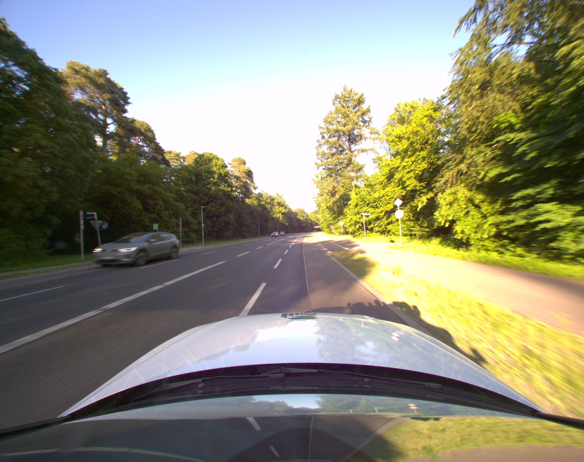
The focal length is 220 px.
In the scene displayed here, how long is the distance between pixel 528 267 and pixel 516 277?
4.91 feet

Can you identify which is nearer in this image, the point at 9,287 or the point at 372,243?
the point at 9,287

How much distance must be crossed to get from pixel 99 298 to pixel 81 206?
17.8m

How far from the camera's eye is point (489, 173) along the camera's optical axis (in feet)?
29.6

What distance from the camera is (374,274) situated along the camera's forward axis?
7.33 meters

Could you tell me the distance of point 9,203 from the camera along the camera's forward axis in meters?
11.8

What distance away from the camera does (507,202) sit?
33.8ft

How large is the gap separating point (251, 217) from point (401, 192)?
162 ft

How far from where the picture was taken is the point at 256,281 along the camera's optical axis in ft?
21.7

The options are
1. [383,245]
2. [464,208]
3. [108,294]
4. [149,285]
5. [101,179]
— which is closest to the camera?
[108,294]

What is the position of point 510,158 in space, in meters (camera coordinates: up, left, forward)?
(3.35, -10.29, 10.47)

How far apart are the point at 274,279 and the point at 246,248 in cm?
1339

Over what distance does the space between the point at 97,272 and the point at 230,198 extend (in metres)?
32.3

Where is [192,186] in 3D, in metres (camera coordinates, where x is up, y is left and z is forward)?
(6.73, 16.35, 34.45)

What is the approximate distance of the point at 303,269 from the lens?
8694 millimetres

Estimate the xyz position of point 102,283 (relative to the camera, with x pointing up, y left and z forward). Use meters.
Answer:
(-1.63, 6.00, 6.76)

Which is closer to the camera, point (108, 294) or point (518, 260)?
point (108, 294)

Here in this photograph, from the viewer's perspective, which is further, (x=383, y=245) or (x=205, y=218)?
(x=205, y=218)

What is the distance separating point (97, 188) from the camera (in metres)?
23.2

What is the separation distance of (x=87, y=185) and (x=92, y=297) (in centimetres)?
1635

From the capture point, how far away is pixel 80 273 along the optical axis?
8.52 meters

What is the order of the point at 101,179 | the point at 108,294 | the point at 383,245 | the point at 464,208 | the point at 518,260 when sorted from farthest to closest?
1. the point at 101,179
2. the point at 383,245
3. the point at 464,208
4. the point at 518,260
5. the point at 108,294

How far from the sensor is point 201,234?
35695 mm
